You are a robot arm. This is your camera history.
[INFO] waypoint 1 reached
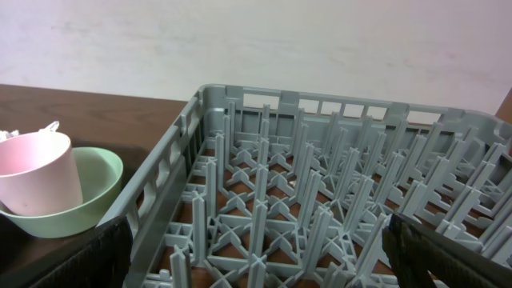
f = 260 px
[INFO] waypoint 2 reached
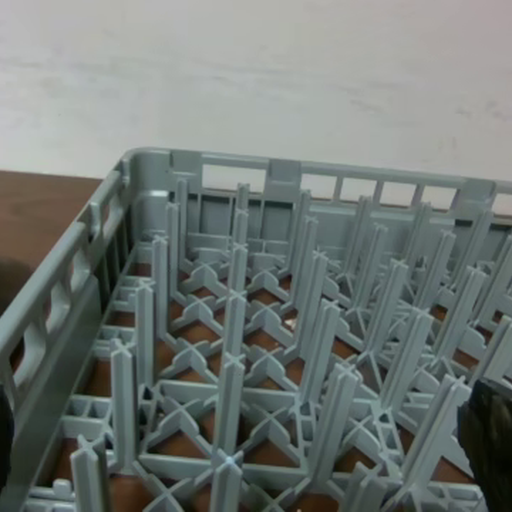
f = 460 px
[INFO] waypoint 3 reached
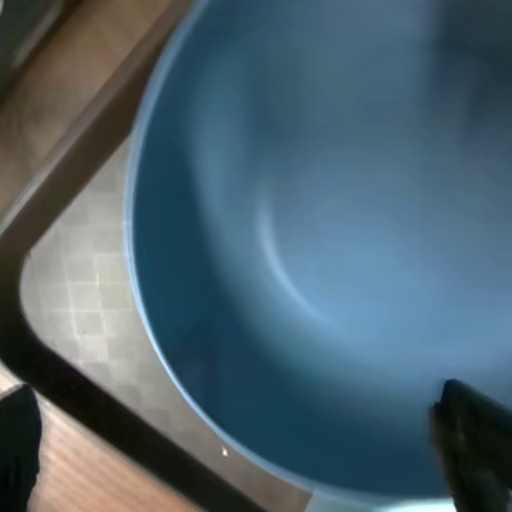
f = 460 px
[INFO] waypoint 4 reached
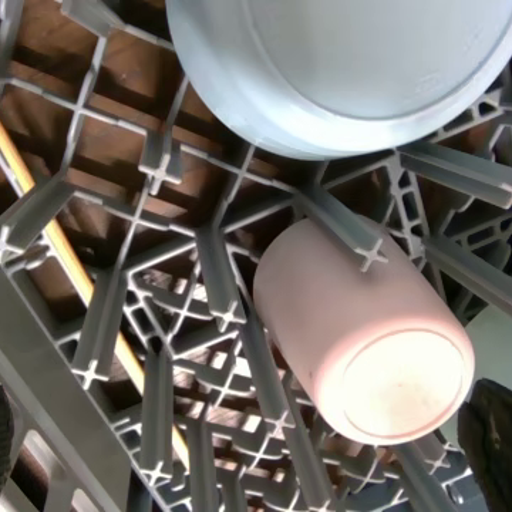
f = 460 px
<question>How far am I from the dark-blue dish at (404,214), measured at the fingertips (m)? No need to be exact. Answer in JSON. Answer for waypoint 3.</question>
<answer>{"result_m": 0.12}</answer>
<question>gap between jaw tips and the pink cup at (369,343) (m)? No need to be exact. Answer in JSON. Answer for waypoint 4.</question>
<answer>{"result_m": 0.07}</answer>
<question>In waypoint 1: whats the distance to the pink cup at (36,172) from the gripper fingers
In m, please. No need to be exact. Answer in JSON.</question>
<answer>{"result_m": 0.24}</answer>
